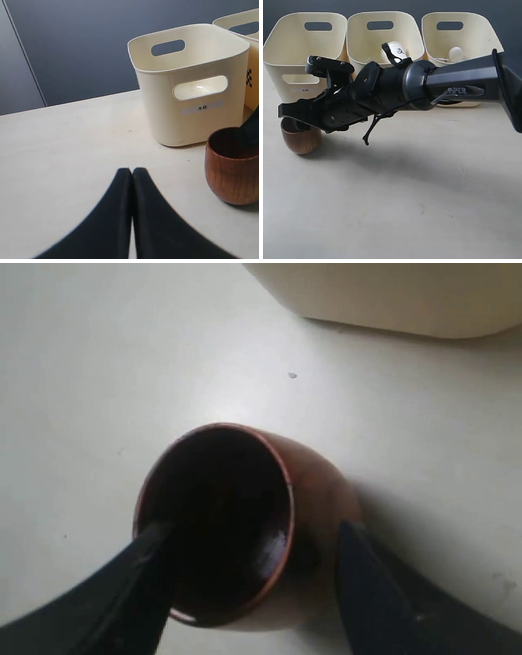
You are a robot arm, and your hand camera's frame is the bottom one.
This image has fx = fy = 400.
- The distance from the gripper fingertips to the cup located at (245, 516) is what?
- 7.1 cm
